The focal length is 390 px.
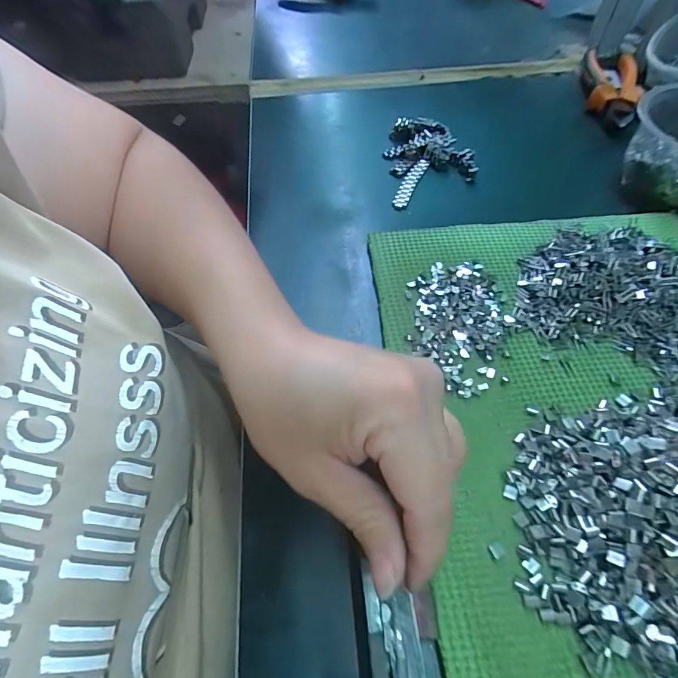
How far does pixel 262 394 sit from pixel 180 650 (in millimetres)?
140

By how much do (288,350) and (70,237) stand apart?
120 mm

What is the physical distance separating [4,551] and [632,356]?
0.329m

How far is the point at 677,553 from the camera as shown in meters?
0.177

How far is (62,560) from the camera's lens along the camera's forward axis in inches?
5.05

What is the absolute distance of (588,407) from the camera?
9.27 inches

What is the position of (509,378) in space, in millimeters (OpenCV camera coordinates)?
(107, 25, 246)

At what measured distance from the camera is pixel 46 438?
0.134m

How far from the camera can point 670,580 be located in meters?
0.175

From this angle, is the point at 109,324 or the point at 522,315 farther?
the point at 522,315

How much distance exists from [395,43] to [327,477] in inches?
29.99

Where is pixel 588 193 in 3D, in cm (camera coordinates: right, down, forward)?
(25.2, -14.7, 39.5)

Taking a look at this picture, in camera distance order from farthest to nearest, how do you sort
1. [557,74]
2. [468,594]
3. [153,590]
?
1. [557,74]
2. [468,594]
3. [153,590]

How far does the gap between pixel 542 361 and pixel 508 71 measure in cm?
42.5

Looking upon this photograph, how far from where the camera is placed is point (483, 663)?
0.172 meters

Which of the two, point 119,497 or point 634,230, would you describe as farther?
point 634,230

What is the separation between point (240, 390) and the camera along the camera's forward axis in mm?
166

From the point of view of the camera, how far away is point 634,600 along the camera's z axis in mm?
174

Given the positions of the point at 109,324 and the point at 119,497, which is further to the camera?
the point at 109,324

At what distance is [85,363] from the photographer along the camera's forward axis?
153mm

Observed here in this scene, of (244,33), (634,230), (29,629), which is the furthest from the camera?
(244,33)

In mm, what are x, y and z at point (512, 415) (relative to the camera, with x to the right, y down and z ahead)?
(104, 45, 234)

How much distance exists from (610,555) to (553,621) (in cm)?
4.0
